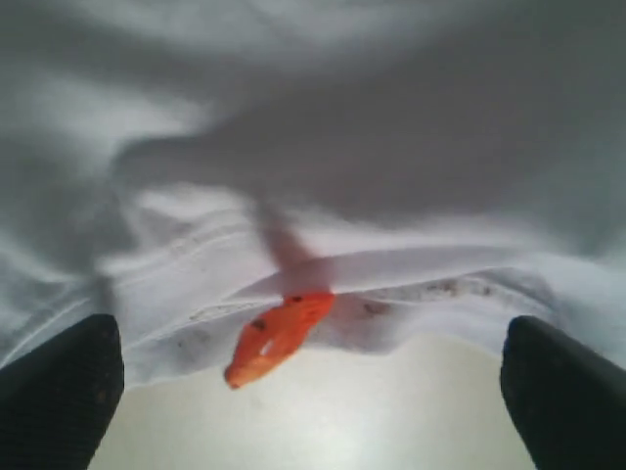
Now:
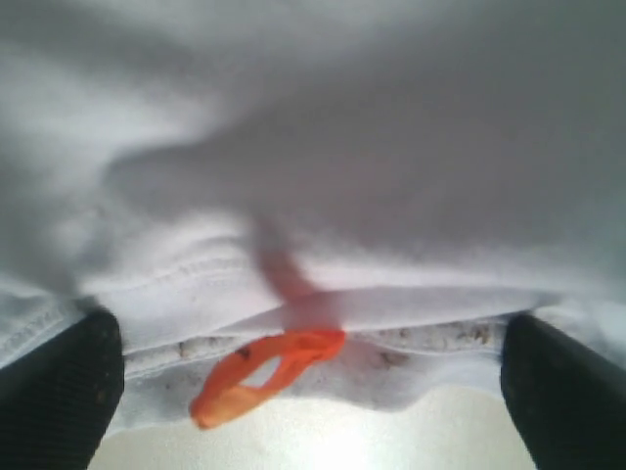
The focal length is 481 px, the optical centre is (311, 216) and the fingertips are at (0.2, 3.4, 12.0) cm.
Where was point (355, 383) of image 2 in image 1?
[344, 333]
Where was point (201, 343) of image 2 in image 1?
[211, 308]
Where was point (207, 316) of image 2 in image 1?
[215, 285]
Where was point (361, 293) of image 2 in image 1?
[348, 258]
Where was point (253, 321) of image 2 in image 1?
[256, 287]
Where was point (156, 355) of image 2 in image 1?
[170, 321]
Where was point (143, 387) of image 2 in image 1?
[157, 347]
